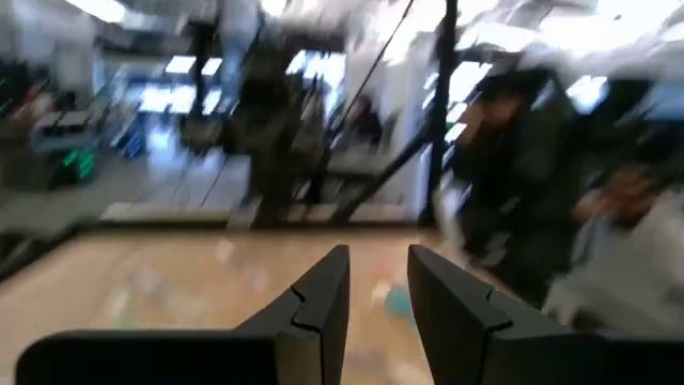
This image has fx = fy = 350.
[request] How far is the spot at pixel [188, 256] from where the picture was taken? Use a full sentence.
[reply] The spot at pixel [188, 256] has a depth from the camera of 50.9 cm.
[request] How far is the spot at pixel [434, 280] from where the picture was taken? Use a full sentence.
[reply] The spot at pixel [434, 280] has a depth from the camera of 8.1 cm.
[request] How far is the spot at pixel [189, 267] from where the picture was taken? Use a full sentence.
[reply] The spot at pixel [189, 267] has a depth from the camera of 47.5 cm.
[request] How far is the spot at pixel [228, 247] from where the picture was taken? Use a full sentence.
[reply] The spot at pixel [228, 247] has a depth from the camera of 54.4 cm.
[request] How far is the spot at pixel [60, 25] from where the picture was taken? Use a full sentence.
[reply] The spot at pixel [60, 25] has a depth from the camera of 290.9 cm.
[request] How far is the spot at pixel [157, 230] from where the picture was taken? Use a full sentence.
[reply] The spot at pixel [157, 230] has a depth from the camera of 59.2 cm.
